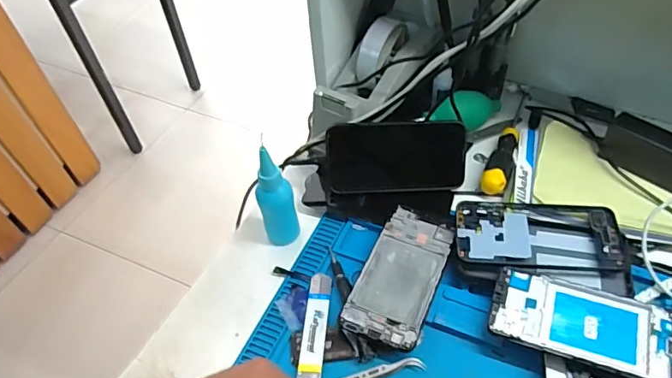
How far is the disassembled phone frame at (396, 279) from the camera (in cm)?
47.7
